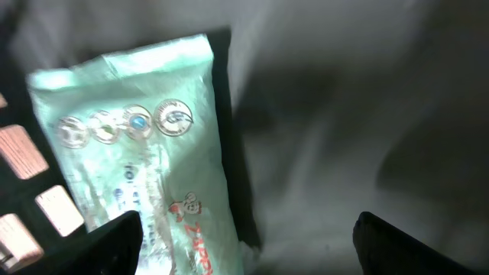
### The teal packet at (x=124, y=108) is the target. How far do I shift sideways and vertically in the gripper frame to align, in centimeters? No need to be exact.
left: 5 centimeters, up: 4 centimeters

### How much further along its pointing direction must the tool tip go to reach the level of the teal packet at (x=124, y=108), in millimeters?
23 millimeters

